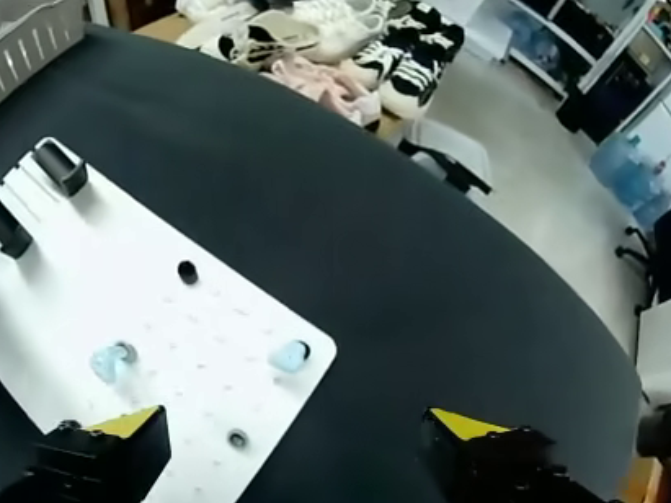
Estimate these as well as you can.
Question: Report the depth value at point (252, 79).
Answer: About 0.299 m.

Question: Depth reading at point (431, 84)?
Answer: Estimated at 0.692 m.

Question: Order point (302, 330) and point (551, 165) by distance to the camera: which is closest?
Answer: Point (302, 330) is closer.

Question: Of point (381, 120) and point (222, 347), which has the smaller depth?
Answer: Point (222, 347).

